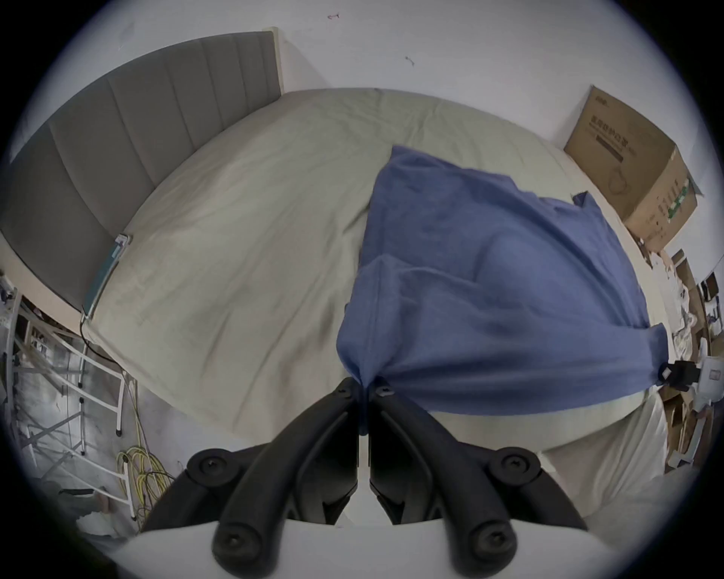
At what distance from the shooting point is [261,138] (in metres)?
0.37

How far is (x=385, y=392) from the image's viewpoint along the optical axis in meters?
0.09

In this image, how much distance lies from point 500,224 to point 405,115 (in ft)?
1.47

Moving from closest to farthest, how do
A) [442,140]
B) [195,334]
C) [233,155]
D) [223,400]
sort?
[223,400] → [195,334] → [233,155] → [442,140]

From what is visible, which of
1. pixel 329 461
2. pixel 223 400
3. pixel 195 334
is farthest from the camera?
pixel 195 334

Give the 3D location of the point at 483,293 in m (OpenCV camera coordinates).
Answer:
(0.118, 0.003, 0.187)

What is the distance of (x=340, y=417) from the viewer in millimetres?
73

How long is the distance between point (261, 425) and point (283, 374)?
1.77 inches

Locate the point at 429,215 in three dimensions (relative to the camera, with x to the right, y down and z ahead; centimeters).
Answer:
(8.0, -8.9, 23.8)

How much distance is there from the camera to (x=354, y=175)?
27.6cm

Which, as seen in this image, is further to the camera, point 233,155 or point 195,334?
point 233,155

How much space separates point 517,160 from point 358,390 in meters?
0.60

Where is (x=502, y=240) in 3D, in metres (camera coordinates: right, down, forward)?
(0.166, -0.060, 0.216)

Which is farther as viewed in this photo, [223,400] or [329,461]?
[223,400]

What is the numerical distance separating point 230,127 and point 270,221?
562mm

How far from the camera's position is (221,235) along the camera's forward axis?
0.22 meters

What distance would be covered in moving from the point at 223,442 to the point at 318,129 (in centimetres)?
53.1

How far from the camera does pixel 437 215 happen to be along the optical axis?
23.7 centimetres

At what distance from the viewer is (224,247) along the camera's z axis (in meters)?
0.21

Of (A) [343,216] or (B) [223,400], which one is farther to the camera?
(A) [343,216]

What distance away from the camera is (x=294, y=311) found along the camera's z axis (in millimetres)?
173

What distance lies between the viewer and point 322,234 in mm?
216
